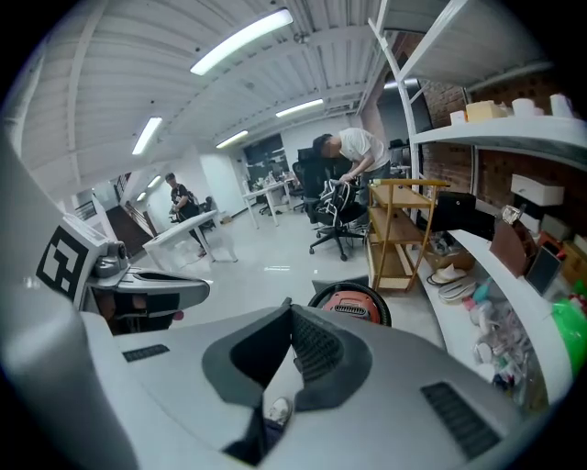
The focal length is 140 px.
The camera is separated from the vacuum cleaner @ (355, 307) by 41.9cm.
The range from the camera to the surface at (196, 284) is 14.1cm.
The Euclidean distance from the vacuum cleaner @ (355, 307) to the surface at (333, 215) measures 89.4cm.
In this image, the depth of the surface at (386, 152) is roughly 114.2cm.
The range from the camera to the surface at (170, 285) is 11.3cm.
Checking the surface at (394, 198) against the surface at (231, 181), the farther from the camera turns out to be the surface at (231, 181).
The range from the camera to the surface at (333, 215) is 118.6cm.
